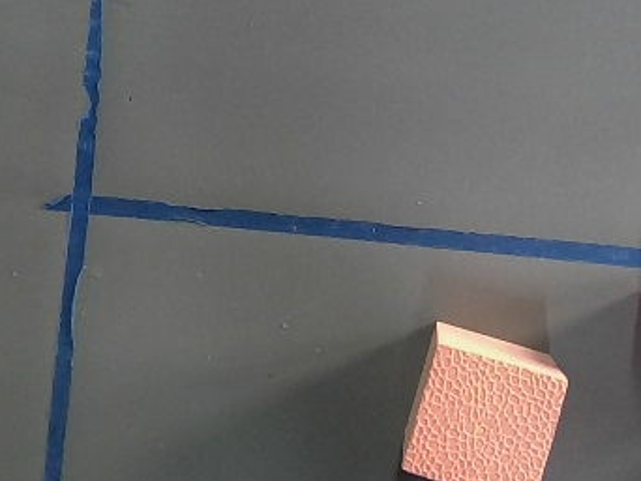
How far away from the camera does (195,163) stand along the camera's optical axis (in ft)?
1.494

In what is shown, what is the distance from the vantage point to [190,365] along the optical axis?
1.515 feet

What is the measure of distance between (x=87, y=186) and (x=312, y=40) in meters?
0.141

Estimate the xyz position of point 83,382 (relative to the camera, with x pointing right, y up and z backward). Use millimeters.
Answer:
(-124, -74, -469)

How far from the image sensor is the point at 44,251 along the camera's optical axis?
46.8 cm

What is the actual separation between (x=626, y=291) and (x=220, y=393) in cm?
21.6

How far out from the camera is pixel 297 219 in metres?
0.451

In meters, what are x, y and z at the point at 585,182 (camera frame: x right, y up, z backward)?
(0.135, 0.029, -0.432)

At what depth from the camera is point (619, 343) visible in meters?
0.434

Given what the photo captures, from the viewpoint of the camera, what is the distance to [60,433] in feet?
1.550

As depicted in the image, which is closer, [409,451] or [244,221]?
[409,451]

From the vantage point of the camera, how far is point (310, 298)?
17.80 inches

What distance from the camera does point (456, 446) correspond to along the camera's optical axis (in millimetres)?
386

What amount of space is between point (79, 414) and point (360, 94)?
0.224m

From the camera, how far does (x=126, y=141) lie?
0.459 m

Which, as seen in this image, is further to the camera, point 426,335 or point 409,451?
point 426,335

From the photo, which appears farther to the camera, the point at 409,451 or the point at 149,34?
the point at 149,34

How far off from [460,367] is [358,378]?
0.263ft

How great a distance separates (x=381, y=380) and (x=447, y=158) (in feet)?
0.393

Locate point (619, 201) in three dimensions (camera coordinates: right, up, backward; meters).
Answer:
(0.151, 0.020, -0.430)

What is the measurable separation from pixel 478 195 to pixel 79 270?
0.212 metres

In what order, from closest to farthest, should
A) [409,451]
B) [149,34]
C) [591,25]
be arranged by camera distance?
[409,451], [591,25], [149,34]

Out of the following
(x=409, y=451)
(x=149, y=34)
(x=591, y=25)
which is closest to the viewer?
(x=409, y=451)
